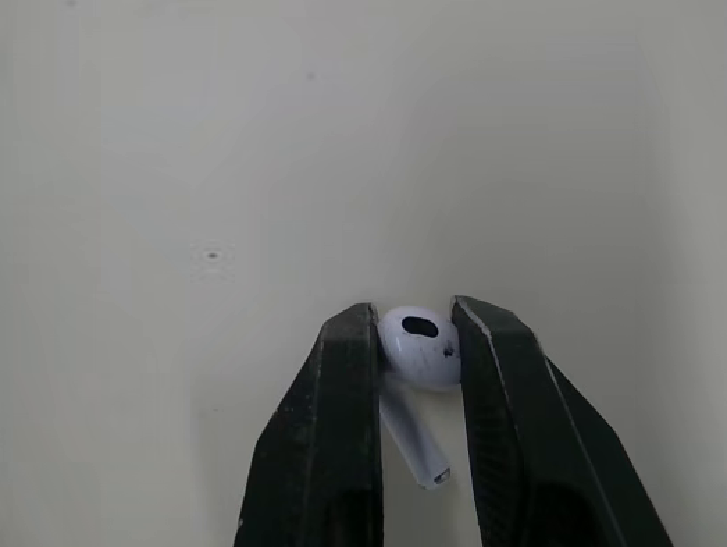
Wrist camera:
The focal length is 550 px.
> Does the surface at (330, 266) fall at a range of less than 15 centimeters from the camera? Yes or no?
Yes.
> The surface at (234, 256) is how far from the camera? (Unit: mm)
103
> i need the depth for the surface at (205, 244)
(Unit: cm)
10.3
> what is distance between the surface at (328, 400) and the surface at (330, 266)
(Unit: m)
0.038
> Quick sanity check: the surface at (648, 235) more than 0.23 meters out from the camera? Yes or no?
No.
